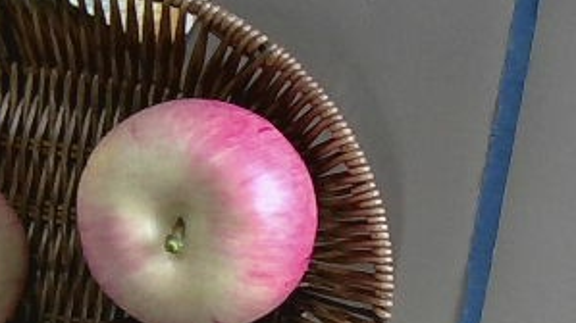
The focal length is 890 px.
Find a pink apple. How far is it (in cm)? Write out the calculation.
Position in the image: (195, 191)
Endpoints: (78, 215), (316, 215)
Size in pixels = 316 − 78 = 238 px
Actual size ≈ 7.8 cm
Depth = focal length × actual size / size in pixels = 890 × 7.8 / 238 = 29.2 cm
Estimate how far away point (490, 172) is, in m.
0.370
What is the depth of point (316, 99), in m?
0.323
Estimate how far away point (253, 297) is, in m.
0.295
